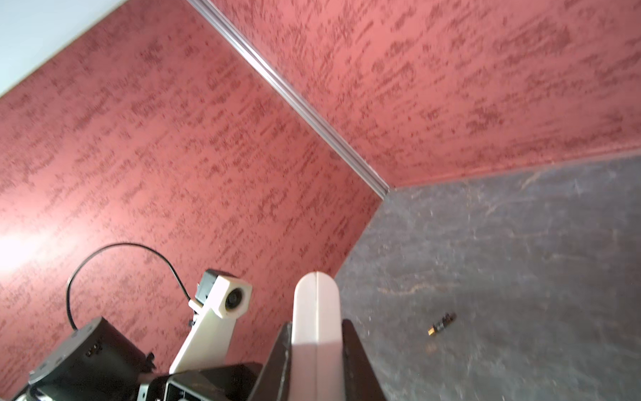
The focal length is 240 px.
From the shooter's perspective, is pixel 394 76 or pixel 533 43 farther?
pixel 394 76

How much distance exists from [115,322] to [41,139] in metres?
0.466

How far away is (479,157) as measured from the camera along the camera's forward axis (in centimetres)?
54.5

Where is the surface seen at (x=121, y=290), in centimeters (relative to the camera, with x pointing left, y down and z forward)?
(52.0, 22.0, 61.2)

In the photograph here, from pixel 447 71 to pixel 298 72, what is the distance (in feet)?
1.373

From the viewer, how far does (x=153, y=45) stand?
2.175ft

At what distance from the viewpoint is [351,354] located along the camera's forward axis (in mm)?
74

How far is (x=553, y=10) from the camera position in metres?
0.298

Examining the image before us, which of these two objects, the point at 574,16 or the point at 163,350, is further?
the point at 163,350

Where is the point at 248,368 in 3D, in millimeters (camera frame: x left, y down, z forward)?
(68, 148, 227)

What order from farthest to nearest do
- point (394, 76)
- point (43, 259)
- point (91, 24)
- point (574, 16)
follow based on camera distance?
1. point (91, 24)
2. point (43, 259)
3. point (394, 76)
4. point (574, 16)

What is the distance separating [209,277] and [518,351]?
0.371 metres

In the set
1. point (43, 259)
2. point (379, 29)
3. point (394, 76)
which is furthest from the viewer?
point (43, 259)

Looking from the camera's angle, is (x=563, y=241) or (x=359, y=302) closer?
(x=563, y=241)

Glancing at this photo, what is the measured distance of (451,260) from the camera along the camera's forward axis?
461mm

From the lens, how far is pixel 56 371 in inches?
7.30

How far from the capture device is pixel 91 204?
59.7cm

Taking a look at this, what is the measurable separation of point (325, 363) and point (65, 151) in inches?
32.91

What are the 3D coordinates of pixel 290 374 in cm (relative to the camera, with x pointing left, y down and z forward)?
(0.9, 4.8, 7.1)

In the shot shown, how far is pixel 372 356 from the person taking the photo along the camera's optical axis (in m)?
0.461

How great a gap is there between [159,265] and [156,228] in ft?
0.309

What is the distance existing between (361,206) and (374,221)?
10.9 cm

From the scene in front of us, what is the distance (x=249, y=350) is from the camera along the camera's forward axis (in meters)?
0.718
